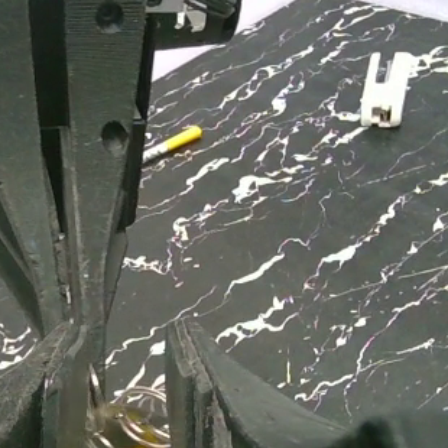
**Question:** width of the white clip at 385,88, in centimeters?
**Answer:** Somewhere near 4.0 cm.

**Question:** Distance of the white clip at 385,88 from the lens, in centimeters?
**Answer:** The camera is 54.8 cm from the white clip at 385,88.

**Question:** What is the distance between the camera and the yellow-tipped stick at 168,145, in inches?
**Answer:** Around 24.1 in.

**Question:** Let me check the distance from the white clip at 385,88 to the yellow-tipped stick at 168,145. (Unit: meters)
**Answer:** Somewhere around 0.221 m.

